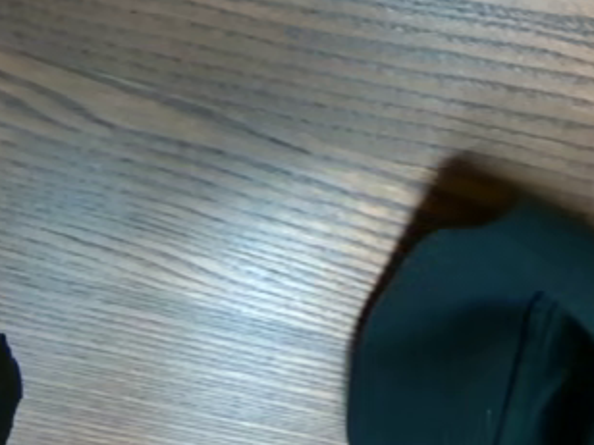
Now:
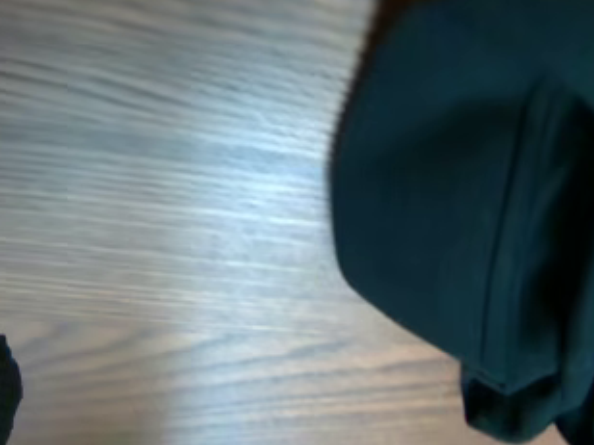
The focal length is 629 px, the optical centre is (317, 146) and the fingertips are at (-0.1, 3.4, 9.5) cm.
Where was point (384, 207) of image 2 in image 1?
[397, 389]
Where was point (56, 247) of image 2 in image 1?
[91, 393]
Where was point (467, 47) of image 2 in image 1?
[483, 263]
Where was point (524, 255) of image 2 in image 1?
out of view
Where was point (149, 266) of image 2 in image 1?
[171, 419]
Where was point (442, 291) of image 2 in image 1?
out of view
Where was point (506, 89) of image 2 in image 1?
[512, 295]
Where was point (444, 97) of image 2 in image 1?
[459, 299]
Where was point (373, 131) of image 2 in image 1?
[394, 320]
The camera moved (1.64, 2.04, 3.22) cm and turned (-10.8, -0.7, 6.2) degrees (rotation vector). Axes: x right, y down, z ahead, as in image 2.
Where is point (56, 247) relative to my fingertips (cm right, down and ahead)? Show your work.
Match in image 1: (91, 393)
Lens distortion: small
With the camera's turn undone = (91, 393) rotated by (10.8, 0.7, -6.2) degrees = (132, 284)
Parallax in x = 132 − 56 = 76 px
Pixels from centre = 132 − 317 = -185 px
Depth = (focal length × move right − pixels from centre × move ahead) / parallax = (629 × 1.64 − (-185) × 3.22) / 76 = (1031.56 − (-595.7)) / 76 = 1627.26 / 76 = 21.4 cm
Right of the camera = (x − centre x) × depth / focal length = (56 − 317) × 21.4 / 629 = -8.9 cm
Down from the camera = (y − centre y) × depth / focal length = (247 − 146) × 21.4 / 629 = 3.4 cm
From the fingertips = (right, down, depth) − fingertips = (-8.9, 3.4, 21.4) − (-0.1, 3.4, 9.5) = (-8.8, 0.0, 11.9) cm
Between the fingers? no
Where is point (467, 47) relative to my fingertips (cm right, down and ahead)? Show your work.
Match in image 1: (483, 263)
Lens distortion: small
With the camera's turn undone = (483, 263) rotated by (10.8, 0.7, -6.2) degrees = (494, 125)
Parallax in y = 125 − 47 = 78 px
Pixels from centre = 125 − 146 = -21 px
Depth = (focal length × move down − pixels from centre × move ahead) / parallax = (629 × 2.04 − (-21) × 3.22) / 78 = (1283.16 − (-67.62)) / 78 = 1350.78 / 78 = 17.3 cm
Right of the camera = (x − centre x) × depth / focal length = (467 − 317) × 17.3 / 629 = 4.1 cm
Down from the camera = (y − centre y) × depth / focal length = (47 − 146) × 17.3 / 629 = -2.7 cm
From the fingertips = (right, down, depth) − fingertips = (4.1, -2.7, 17.3) − (-0.1, 3.4, 9.5) = (4.2, -6.1, 7.8) cm
Between the fingers? no
